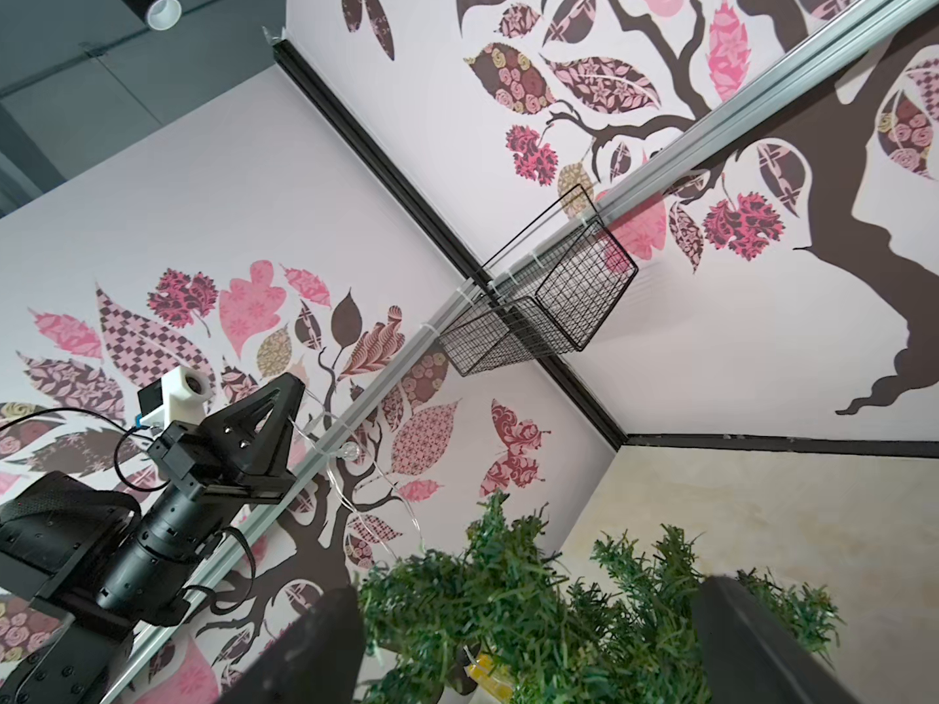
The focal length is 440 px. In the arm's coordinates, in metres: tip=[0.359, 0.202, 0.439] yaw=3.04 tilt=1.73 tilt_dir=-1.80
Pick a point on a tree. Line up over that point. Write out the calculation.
Tree: pixel (530, 632)
Spot straight below the gripper: below the image
Offset right in the image ≈ -0.056 m
Offset up in the image ≈ 0.080 m
Image right, in the arm's axes = (cos(yaw), sin(yaw)) = (cos(3.04), sin(3.04)) = (-0.995, 0.101)
Image up, in the arm's axes = (-sin(yaw), cos(yaw)) = (-0.101, -0.995)
Move = offset right * image right + offset up * image up = -0.056 * (-0.995, 0.101) + 0.080 * (-0.101, -0.995) = (0.048, -0.085) m
Goal = tip + move = (0.359, 0.202) + (0.048, -0.085) = (0.407, 0.117) m
Length of the move = sqrt(0.048^2 + (-0.085)^2) = 0.098 m
Lined up already (within 0.02 m)? 0.098 >= 0.02, so no
